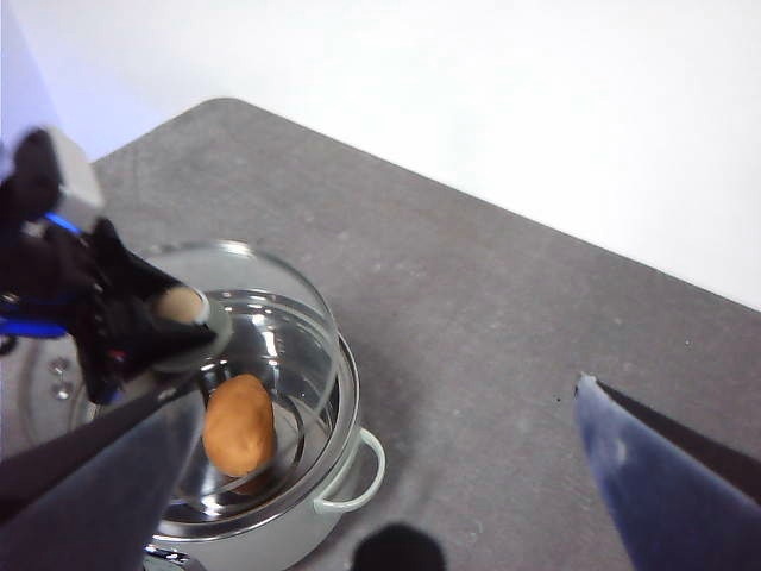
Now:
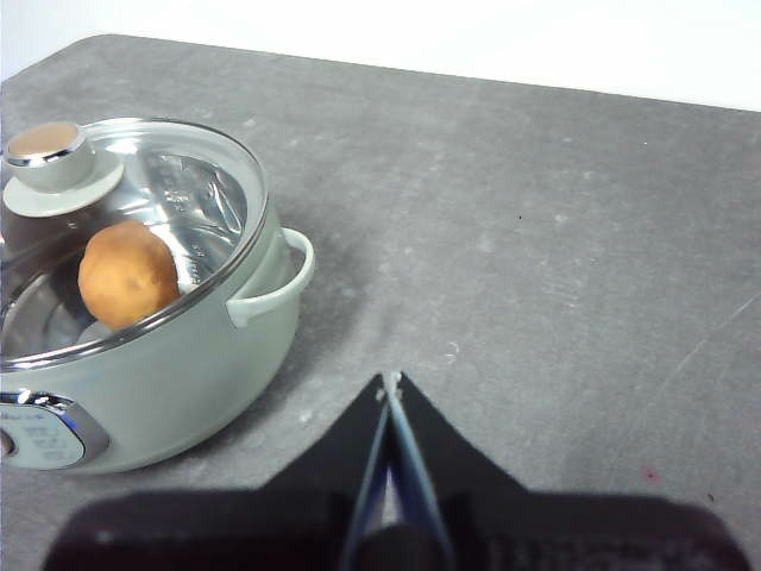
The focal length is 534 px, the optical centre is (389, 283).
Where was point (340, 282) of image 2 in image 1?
[395, 434]
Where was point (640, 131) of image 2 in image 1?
[685, 327]
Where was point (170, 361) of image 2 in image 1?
[267, 540]
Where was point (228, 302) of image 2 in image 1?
[316, 500]
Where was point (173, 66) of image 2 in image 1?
[285, 152]
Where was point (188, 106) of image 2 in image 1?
[294, 204]
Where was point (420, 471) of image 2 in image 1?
on the gripper
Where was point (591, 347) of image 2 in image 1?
[591, 556]
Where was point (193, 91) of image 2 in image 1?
[300, 187]
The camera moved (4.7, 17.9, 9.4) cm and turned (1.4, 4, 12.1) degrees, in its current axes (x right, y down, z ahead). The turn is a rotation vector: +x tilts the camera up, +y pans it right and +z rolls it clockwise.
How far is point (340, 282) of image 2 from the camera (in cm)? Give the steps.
Same point in image 1: (395, 434)
Lens distortion: small
Without the rotation = (395, 434) rotated by (-1.4, -4, -12.1) degrees = (391, 447)
Disparity in y = 447 - 282 = 165 px
Pixels from centre = 447 - 283 = 164 px
Depth = (focal length * move down - pixels from centre * move ahead) / disparity = (534 * 17.9 - 164 * 9.4) / 165 = (9558.6 - 1541.6) / 165 = 8017 / 165 = 48.6 cm
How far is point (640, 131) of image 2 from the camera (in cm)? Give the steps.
Same point in image 1: (685, 327)
Lens distortion: small
Without the rotation = (685, 327) rotated by (-1.4, -4, -12.1) degrees = (642, 281)
Disparity in y = 281 - 131 = 150 px
Pixels from centre = 281 - 283 = -2 px
Depth = (focal length * move down - pixels from centre * move ahead) / disparity = (534 * 17.9 - (-2) * 9.4) / 150 = (9558.6 - (-18.8)) / 150 = 9577.4 / 150 = 63.8 cm
